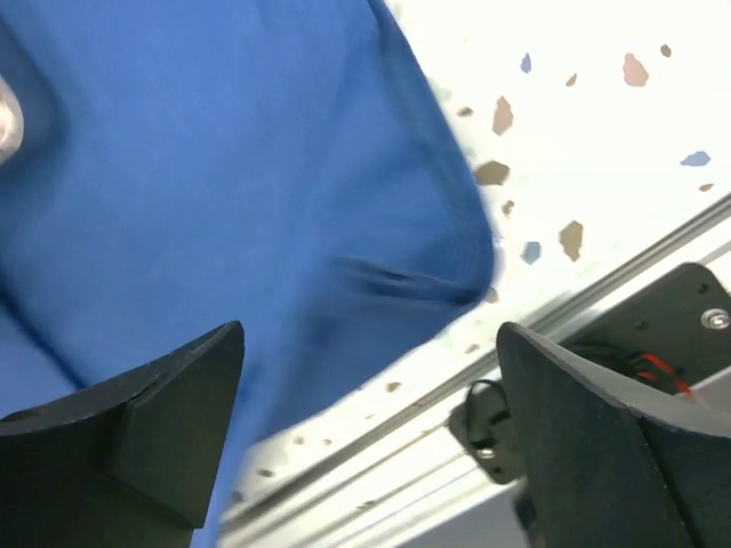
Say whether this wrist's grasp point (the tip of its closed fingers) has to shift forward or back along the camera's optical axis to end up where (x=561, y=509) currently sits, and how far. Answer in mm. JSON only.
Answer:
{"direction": "back", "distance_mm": 48}

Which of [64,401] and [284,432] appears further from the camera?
[284,432]

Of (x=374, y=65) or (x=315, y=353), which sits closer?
(x=374, y=65)

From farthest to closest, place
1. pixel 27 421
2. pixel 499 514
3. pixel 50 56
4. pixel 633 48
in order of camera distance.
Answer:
pixel 499 514 > pixel 50 56 > pixel 633 48 > pixel 27 421

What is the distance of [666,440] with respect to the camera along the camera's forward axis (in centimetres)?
6.5

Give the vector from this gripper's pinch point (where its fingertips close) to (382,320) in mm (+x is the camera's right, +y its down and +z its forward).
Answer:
(7, 10, 171)

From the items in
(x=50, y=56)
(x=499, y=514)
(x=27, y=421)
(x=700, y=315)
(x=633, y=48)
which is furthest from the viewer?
(x=499, y=514)

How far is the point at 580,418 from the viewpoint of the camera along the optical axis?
9.2 centimetres

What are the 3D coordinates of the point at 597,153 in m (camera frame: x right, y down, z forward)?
(0.133, -0.076, 0.266)

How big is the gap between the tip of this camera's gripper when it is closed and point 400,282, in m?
0.158

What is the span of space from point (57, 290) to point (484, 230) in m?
0.346

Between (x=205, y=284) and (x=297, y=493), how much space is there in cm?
19.9

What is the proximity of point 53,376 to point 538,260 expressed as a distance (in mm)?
416

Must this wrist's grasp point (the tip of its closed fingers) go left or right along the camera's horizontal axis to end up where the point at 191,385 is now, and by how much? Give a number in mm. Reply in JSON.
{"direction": "left", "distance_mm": 43}

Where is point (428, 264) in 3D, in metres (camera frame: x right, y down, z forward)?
(0.036, -0.011, 0.301)

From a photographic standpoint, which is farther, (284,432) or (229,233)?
(284,432)

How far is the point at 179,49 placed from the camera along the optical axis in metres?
0.292

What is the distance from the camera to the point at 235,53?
0.288 metres

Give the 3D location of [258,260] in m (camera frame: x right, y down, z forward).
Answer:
(-0.085, -0.015, 0.330)

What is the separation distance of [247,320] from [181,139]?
139mm

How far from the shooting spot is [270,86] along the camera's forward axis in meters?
0.291

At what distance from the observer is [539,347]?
11.7 centimetres

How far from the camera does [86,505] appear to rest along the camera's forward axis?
0.069 meters

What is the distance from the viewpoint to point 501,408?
0.320 meters

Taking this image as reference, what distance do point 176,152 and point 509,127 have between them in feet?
0.744

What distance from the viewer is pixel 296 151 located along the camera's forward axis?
0.300 meters

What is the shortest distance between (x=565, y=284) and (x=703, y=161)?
0.103 metres
